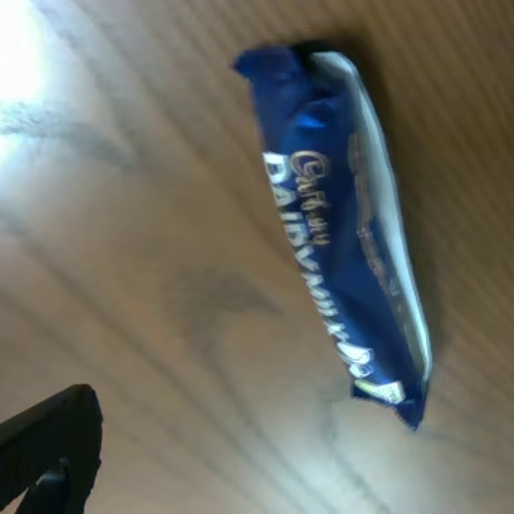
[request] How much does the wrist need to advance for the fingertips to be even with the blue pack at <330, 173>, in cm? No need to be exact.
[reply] 7
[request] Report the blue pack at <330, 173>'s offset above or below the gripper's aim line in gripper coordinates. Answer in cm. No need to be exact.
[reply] up: 3
